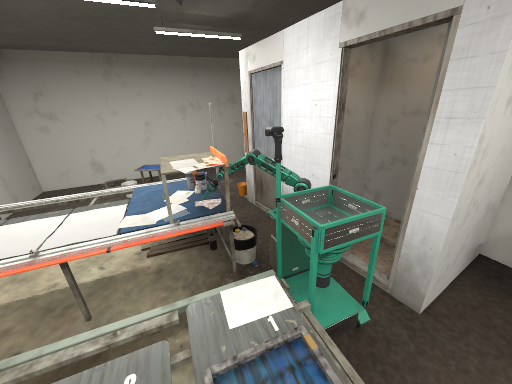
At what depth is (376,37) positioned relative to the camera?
1.51 meters

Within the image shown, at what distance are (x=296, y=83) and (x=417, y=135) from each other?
1518mm

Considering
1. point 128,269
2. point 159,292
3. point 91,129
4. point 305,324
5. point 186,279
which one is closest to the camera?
point 305,324

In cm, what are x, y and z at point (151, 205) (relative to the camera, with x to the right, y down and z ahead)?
(-100.9, 13.0, 207.7)

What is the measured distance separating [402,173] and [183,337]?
291.5 cm

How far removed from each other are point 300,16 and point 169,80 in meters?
3.30

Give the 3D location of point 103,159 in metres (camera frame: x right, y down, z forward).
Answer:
(-3.538, -0.754, 4.990)

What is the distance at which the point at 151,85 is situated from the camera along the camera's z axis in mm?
4881

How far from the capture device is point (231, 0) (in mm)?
2451

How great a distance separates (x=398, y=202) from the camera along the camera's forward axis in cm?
280.5

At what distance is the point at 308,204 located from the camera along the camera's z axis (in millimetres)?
1586

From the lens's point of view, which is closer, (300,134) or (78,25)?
(300,134)

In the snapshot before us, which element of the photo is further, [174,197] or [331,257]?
[174,197]

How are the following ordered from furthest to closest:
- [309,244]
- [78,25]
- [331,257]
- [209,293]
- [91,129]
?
1. [91,129]
2. [78,25]
3. [331,257]
4. [309,244]
5. [209,293]

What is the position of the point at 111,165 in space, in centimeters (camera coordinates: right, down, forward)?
(-342.0, -62.7, 509.1)

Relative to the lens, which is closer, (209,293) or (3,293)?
(209,293)

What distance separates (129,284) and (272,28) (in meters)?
4.01

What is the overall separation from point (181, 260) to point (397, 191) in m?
2.80

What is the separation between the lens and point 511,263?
2.11m

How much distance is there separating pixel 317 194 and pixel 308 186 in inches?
3.50

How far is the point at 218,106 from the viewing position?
5582 millimetres

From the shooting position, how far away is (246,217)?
328.3 cm

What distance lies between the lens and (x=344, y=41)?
67.44 inches
